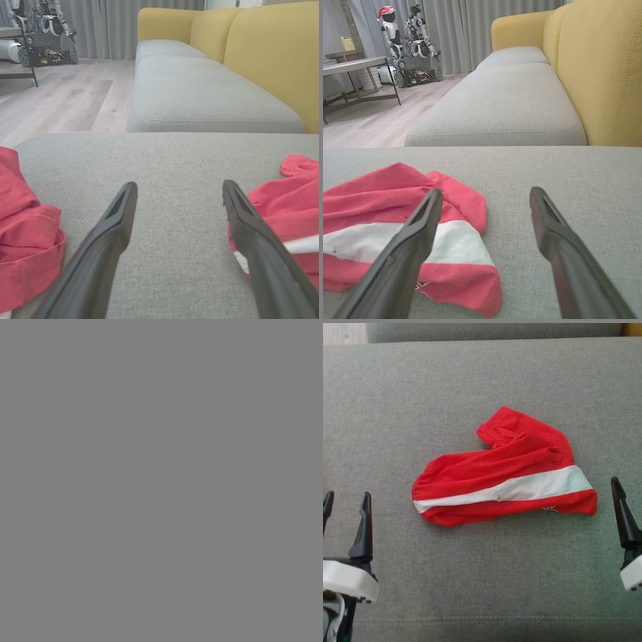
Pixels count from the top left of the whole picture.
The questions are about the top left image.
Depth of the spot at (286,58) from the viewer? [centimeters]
81.5 cm
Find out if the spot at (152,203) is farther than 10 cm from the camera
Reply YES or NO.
YES
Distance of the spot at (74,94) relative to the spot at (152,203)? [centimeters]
188.2 cm
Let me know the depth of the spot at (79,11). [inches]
125.6 in
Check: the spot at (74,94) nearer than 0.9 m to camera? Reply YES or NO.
NO
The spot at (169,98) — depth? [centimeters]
68.9 cm
